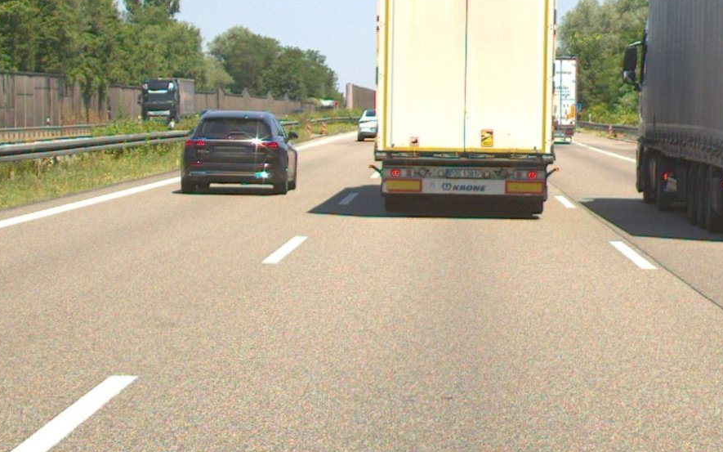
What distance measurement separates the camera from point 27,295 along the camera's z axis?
2273cm

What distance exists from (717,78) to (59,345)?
21419 mm

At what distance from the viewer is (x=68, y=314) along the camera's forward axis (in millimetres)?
20546

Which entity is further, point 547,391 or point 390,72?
point 390,72

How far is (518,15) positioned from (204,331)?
66.5 feet

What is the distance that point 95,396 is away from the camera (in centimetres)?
1494

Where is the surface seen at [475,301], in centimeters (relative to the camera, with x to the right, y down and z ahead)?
(90, 59, 2226)

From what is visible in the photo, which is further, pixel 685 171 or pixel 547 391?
pixel 685 171

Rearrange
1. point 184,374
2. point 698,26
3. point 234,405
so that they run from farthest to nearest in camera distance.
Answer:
1. point 698,26
2. point 184,374
3. point 234,405

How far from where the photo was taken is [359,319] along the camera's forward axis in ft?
66.0

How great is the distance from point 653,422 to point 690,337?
5.24 meters

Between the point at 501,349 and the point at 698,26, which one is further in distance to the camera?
the point at 698,26

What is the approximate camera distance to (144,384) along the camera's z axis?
51.9ft

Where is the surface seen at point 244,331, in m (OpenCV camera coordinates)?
(-0.79, 0.71, 19.08)

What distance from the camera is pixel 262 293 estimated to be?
906 inches

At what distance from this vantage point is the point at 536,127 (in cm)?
3873

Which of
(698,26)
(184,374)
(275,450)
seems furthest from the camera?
(698,26)

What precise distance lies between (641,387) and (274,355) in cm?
281

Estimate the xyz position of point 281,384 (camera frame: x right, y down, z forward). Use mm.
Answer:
(-444, 873, 15563)

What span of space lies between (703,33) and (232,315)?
2149 centimetres

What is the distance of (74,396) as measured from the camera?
14.9 metres

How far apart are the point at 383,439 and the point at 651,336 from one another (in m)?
6.16

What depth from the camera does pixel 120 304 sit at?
21.7 metres
